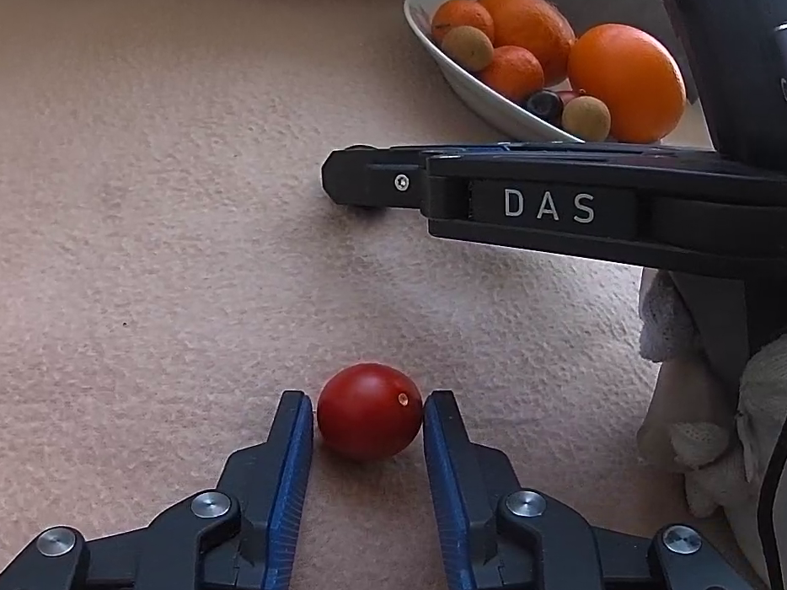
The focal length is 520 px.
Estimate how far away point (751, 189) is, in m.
0.07
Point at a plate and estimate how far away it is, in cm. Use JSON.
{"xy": [497, 109], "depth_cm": 23.9}
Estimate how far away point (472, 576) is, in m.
0.07
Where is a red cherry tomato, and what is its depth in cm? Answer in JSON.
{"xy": [371, 414], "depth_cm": 11.5}
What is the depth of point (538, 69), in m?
0.26
